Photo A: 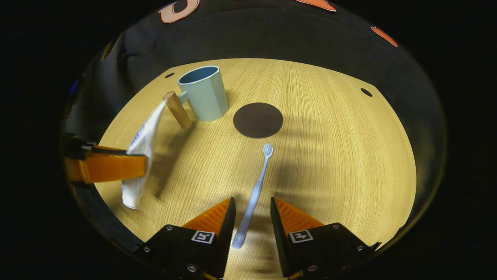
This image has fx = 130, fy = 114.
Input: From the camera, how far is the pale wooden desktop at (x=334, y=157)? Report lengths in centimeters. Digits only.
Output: 17.2
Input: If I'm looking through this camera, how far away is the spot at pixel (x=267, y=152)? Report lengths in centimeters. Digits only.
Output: 18.5
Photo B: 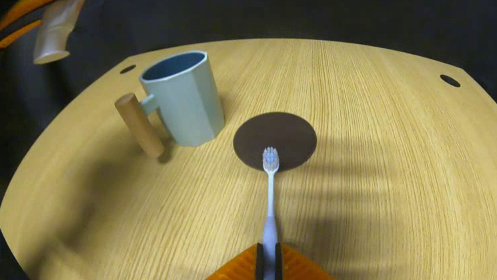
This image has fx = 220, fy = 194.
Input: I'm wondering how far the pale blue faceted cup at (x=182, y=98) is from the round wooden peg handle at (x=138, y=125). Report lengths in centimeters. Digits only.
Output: 5.1
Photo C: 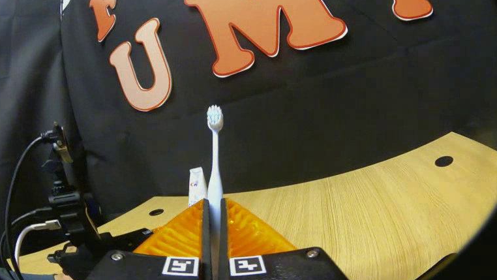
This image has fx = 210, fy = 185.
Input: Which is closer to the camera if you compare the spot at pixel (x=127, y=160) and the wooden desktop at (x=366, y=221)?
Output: wooden desktop at (x=366, y=221)
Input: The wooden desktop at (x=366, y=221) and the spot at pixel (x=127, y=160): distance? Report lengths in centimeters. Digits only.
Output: 80.0
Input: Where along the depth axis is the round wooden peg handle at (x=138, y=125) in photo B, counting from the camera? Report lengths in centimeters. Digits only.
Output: 17.8
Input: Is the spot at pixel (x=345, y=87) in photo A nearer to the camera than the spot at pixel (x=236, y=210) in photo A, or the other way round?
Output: spot at pixel (x=236, y=210) in photo A
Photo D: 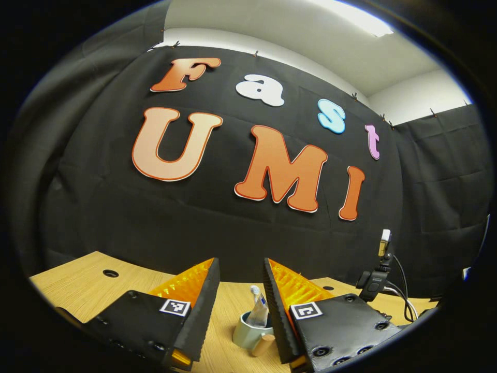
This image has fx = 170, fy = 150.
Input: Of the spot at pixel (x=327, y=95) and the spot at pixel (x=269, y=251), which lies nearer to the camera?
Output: spot at pixel (x=269, y=251)
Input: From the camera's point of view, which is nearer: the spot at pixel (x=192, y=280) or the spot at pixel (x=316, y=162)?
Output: spot at pixel (x=192, y=280)
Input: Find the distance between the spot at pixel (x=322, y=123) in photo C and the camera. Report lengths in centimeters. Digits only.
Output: 48.3
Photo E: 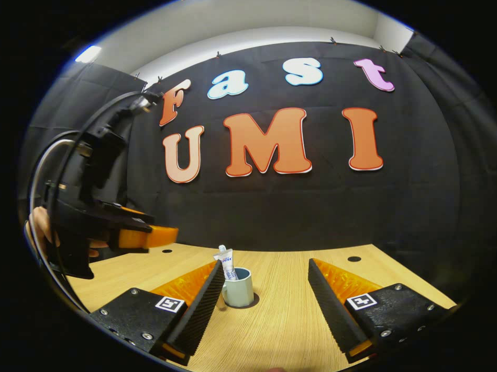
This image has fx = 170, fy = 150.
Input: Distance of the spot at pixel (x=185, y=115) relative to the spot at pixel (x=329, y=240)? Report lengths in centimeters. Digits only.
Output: 99.5
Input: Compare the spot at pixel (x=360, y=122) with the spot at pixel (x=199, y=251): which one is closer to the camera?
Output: spot at pixel (x=360, y=122)
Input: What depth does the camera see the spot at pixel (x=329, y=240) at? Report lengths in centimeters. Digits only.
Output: 57.8
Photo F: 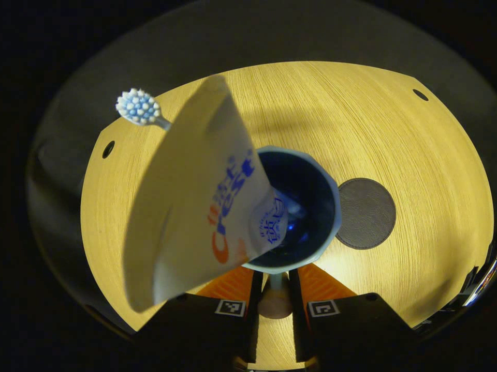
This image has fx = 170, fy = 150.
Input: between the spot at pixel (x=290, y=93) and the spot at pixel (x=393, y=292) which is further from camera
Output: spot at pixel (x=290, y=93)
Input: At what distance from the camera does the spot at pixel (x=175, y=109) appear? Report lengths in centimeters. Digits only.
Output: 29.9
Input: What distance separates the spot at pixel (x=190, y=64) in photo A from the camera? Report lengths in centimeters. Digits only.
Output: 49.2
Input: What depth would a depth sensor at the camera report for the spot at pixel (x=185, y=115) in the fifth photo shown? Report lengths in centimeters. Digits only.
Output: 81.4
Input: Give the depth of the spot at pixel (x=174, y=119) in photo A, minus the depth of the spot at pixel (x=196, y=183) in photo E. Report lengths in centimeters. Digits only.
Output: -51.5
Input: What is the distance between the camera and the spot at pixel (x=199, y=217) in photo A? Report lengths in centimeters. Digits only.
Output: 9.2
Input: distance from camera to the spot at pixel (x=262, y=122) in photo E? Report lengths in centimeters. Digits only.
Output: 65.7
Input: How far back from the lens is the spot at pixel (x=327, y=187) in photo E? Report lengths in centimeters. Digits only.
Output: 58.1
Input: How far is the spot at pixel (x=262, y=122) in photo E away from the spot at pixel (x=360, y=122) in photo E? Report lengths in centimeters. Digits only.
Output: 41.6
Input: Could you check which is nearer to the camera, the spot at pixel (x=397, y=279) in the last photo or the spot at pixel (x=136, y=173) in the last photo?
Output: spot at pixel (x=397, y=279) in the last photo
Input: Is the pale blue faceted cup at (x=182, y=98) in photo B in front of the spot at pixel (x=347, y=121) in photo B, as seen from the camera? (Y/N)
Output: Y
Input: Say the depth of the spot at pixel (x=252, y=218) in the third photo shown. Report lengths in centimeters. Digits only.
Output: 12.2
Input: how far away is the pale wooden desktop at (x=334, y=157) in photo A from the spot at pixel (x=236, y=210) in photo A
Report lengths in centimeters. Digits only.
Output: 17.1
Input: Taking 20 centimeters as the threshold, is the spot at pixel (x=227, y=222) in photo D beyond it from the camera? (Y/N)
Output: Y
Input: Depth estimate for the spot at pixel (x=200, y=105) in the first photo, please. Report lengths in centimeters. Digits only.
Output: 20.1
